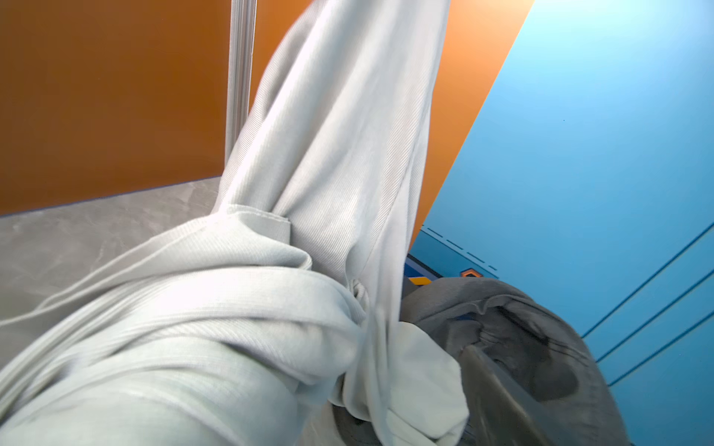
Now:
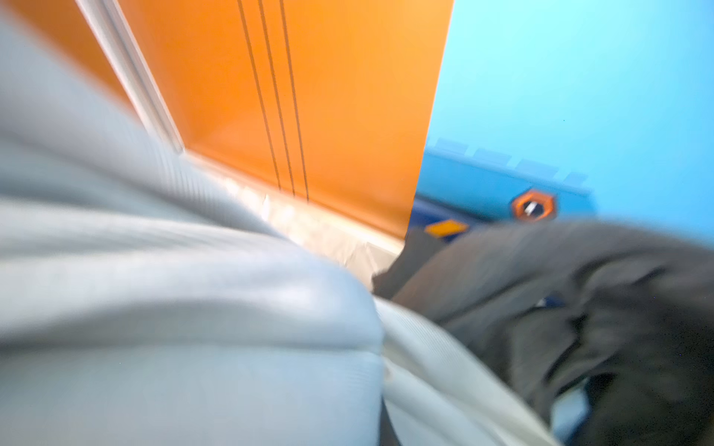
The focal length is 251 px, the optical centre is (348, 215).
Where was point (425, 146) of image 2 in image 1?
[421, 226]
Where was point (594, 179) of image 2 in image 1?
[500, 270]
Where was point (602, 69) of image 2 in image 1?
[505, 219]
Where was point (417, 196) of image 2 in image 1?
[408, 255]
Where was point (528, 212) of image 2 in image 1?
[468, 276]
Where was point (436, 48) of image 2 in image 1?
[438, 183]
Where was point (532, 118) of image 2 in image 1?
[476, 231]
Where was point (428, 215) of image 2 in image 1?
[414, 269]
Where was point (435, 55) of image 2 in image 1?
[437, 186]
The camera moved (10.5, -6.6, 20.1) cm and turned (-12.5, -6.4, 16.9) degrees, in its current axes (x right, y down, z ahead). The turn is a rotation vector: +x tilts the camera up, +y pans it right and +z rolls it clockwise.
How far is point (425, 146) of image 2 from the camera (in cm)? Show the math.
Same point in image 1: (421, 226)
Lens distortion: small
Without the rotation = (421, 226) rotated by (12.5, 6.4, -16.9) degrees = (446, 143)
Disparity in x = 446 − 425 = 21 px
Pixels from centre = 446 − 348 = 98 px
Depth = (focal length × move right − pixels from centre × move ahead) / disparity = (251 × 10.5 − 98 × 20.1) / 21 = (2635.5 − 1969.8) / 21 = 665.7 / 21 = 31.7 cm
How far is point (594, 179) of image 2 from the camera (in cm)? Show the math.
Same point in image 1: (500, 270)
Lens distortion: small
Without the rotation = (500, 270) rotated by (12.5, 6.4, -16.9) degrees = (542, 163)
Disparity in x = 542 − 594 = -52 px
Pixels from centre = 542 − 348 = 194 px
Depth = (focal length × move right − pixels from centre × move ahead) / disparity = (251 × 10.5 − 194 × 20.1) / (-52) = (2635.5 − 3899.4) / (-52) = -1263.9 / (-52) = 24.3 cm
